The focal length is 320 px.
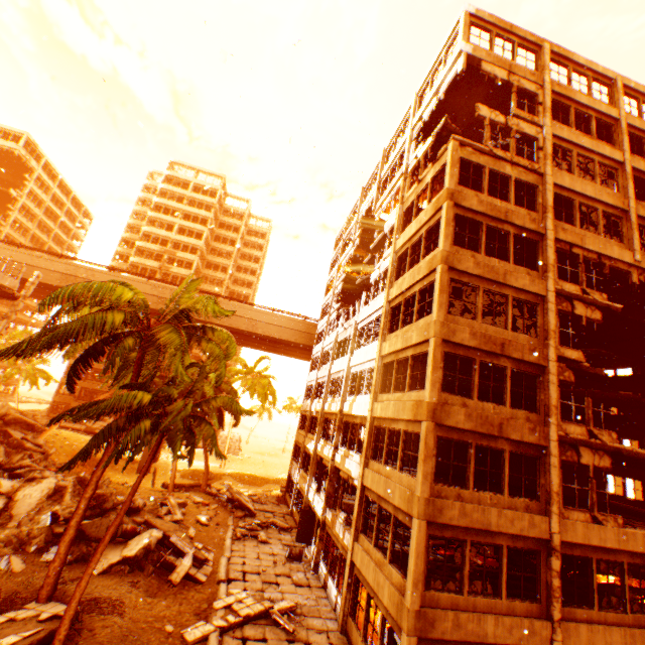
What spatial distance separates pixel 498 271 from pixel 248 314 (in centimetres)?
2988

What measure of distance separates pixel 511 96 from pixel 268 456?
5933 cm

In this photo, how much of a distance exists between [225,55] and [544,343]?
17.0 metres

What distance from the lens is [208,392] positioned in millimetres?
30000

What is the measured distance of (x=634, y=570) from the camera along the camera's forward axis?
1828cm

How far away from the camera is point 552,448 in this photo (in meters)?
11.8

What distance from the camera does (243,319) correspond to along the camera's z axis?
38312mm

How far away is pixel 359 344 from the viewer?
2173 cm

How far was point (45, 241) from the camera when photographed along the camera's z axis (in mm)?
62156

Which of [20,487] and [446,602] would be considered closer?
[446,602]

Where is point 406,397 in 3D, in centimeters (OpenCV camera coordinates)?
(338, 301, 1295)

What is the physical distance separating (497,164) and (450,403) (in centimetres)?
1131

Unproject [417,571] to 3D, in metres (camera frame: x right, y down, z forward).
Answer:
(2.88, 7.54, 9.75)

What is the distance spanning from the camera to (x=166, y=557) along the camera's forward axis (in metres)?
15.2

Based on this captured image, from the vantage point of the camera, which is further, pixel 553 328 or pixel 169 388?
pixel 553 328

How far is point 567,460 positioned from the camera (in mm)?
12008

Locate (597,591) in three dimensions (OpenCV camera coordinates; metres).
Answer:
(12.29, 12.02, 14.44)

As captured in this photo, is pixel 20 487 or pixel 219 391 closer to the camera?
pixel 20 487

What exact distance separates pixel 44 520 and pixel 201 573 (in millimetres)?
7749

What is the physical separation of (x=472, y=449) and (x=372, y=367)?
23.4 ft

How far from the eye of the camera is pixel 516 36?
57.8 feet

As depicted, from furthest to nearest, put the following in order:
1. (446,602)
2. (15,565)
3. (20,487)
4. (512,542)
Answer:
(20,487), (15,565), (512,542), (446,602)

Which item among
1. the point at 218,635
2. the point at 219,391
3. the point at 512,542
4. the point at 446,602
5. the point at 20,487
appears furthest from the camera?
the point at 219,391
